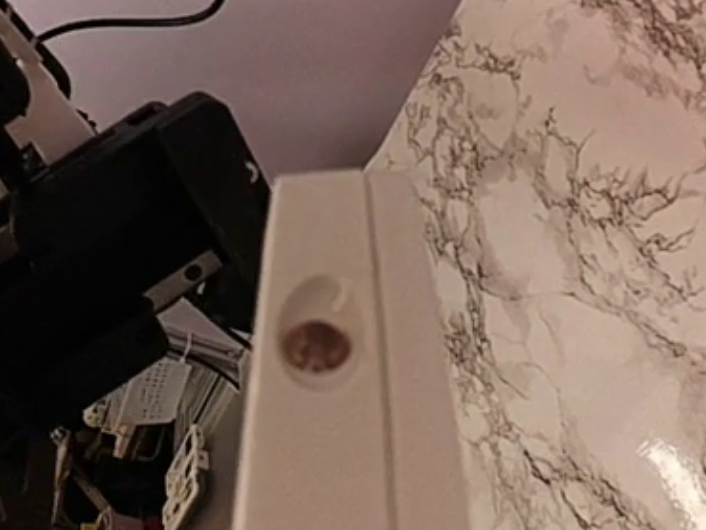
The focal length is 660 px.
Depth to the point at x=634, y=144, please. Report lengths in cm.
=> That's 35 cm.
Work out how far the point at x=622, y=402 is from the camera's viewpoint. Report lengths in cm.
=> Roughly 31 cm.
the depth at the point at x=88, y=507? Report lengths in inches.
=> Its depth is about 127 in.
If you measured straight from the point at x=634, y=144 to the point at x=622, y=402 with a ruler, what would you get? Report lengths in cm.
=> They're about 15 cm apart.
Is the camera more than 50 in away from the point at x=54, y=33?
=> No.
